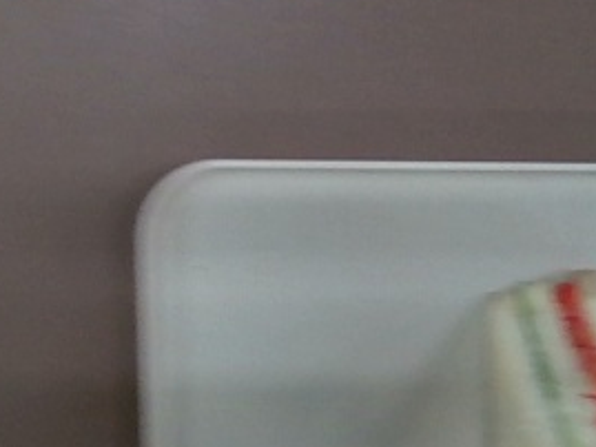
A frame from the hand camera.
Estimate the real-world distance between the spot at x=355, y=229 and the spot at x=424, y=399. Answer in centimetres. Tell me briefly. Approximately 8.6 centimetres.
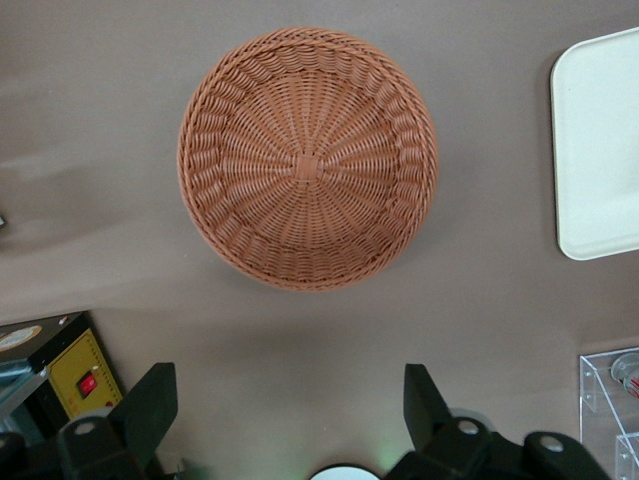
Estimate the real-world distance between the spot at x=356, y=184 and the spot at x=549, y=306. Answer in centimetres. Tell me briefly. Approximately 32.8 centimetres.
